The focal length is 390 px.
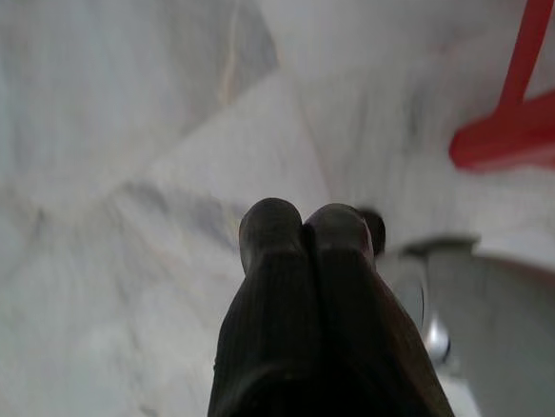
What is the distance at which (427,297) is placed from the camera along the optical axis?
26.3 cm

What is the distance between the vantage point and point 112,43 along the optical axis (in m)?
0.62

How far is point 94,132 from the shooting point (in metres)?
0.62

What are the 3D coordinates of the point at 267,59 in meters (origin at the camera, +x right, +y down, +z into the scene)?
(-0.017, -0.239, 0.613)

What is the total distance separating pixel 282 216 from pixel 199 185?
1.792 ft

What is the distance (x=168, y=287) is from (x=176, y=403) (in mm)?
201

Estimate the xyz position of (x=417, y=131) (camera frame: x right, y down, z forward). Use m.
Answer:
(0.221, -0.121, 0.603)

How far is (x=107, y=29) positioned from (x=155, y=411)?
2.124ft

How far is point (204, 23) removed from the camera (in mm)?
617

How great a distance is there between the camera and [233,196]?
0.62 meters

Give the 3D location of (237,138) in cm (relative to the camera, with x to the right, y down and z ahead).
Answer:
(-6.5, -11.2, 61.6)

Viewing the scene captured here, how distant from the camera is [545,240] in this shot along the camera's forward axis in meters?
0.59

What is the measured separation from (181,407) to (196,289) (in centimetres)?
20.8

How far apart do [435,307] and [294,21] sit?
20.40 inches

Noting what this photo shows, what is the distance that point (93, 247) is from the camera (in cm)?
63.3

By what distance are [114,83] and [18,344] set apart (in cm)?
47.5

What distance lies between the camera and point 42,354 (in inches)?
25.27

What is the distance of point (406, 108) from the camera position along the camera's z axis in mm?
604
